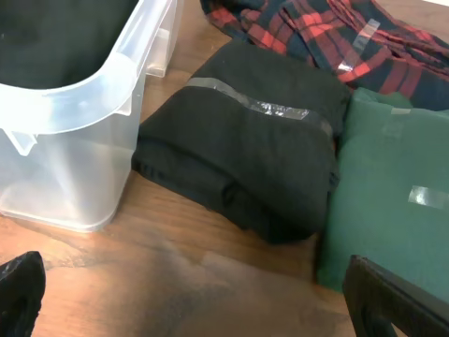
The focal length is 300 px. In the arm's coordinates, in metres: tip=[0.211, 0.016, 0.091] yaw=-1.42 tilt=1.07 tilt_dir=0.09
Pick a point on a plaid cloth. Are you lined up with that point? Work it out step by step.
Plaid cloth: at (407, 64)
Going straight down, the gripper lands at: (174, 330)
Offset right in the picture ~ 0.210 m
Offset up in the picture ~ 0.222 m
Picture right, in the arm's axes = (cos(yaw), sin(yaw)) = (cos(-1.42), sin(-1.42)) = (0.150, -0.989)
Picture up, in the arm's axes = (-sin(yaw), cos(yaw)) = (0.989, 0.150)
Move = offset right * picture right + offset up * picture up = 0.210 * (0.150, -0.989) + 0.222 * (0.989, 0.150) = (0.251, -0.174) m
Goal = tip + move = (0.211, 0.016) + (0.251, -0.174) = (0.462, -0.158) m
Length of the move = sqrt(0.251**2 + (-0.174)**2) = 0.305 m
Lined up (within 0.02 m)? 0.305 >= 0.02, so no
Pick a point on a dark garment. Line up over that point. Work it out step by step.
Dark garment: at (245, 159)
Going straight down, the gripper lands at: (174, 330)
Offset right in the picture ~ 0.041 m
Offset up in the picture ~ 0.094 m
Picture right, in the arm's axes = (cos(yaw), sin(yaw)) = (cos(-1.42), sin(-1.42)) = (0.150, -0.989)
Picture up, in the arm's axes = (-sin(yaw), cos(yaw)) = (0.989, 0.150)
Move = offset right * picture right + offset up * picture up = 0.041 * (0.150, -0.989) + 0.094 * (0.989, 0.150) = (0.099, -0.026) m
Goal = tip + move = (0.211, 0.016) + (0.099, -0.026) = (0.310, -0.010) m
Length of the move = sqrt(0.099**2 + (-0.026)**2) = 0.102 m
Lined up already (within 0.02 m)? 0.102 >= 0.02, so no
